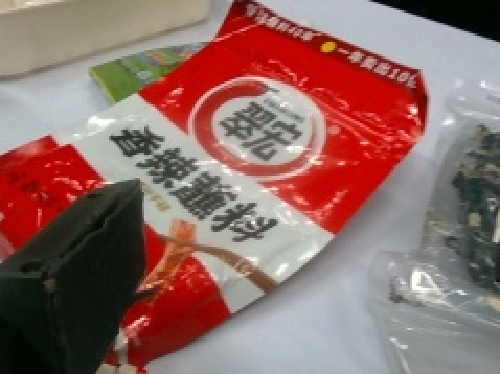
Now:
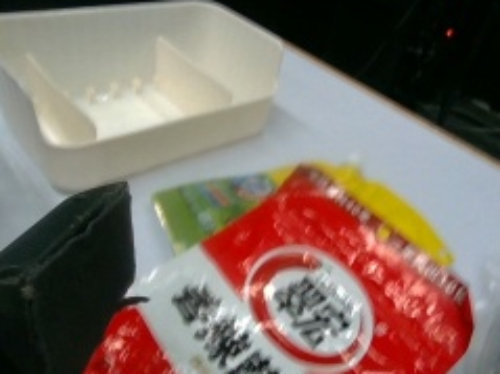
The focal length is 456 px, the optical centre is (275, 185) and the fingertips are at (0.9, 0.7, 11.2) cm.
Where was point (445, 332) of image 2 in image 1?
[400, 117]
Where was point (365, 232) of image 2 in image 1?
[311, 51]
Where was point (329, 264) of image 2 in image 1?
[277, 86]
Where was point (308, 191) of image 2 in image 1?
[248, 26]
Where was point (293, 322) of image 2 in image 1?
[244, 143]
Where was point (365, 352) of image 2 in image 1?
[319, 153]
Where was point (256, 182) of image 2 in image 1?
[199, 45]
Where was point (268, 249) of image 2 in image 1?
[211, 86]
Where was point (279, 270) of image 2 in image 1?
[224, 101]
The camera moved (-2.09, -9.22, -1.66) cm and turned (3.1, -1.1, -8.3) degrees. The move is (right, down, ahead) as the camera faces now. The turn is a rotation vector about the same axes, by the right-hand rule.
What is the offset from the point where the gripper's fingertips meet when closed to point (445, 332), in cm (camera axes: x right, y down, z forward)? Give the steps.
In image 1: (400, 117)
Lens distortion: small
Corrected for the turn = (400, 117) rotated by (-3.1, 1.1, 8.3) degrees = (415, 161)
Parallax in y = 161 - 332 = -171 px
Pixels from centre = 161 - 185 = -24 px
Depth = (focal length * move down - pixels from centre * move ahead) / parallax = (456 * (-9.22) - (-24) * (-1.66)) / (-171) = (-4204.32 - 39.84) / (-171) = -4244.16 / (-171) = 24.8 cm
Right of the camera = (x - centre x) * depth / focal length = (445 - 275) * 24.8 / 456 = 9.2 cm
Down from the camera = (y - centre y) * depth / focal length = (332 - 185) * 24.8 / 456 = 8.0 cm
From the fingertips = (right, down, depth) - fingertips = (9.2, 8.0, 24.8) - (0.9, 0.7, 11.2) = (8.3, 7.3, 13.6) cm
Between the fingers? no
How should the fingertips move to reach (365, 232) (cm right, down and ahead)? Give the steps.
In image 1: (311, 51)
Lens distortion: small
Corrected for the turn = (311, 51) rotated by (-3.1, 1.1, 8.3) degrees = (336, 84)
Parallax in y = 84 - 232 = -148 px
Pixels from centre = 84 - 185 = -101 px
Depth = (focal length * move down - pixels from centre * move ahead) / parallax = (456 * (-9.22) - (-101) * (-1.66)) / (-148) = (-4204.32 - 167.66) / (-148) = -4371.98 / (-148) = 29.5 cm
Right of the camera = (x - centre x) * depth / focal length = (365 - 275) * 29.5 / 456 = 5.8 cm
Down from the camera = (y - centre y) * depth / focal length = (232 - 185) * 29.5 / 456 = 3.0 cm
From the fingertips = (right, down, depth) - fingertips = (5.8, 3.0, 29.5) - (0.9, 0.7, 11.2) = (4.9, 2.3, 18.3) cm
Between the fingers? no
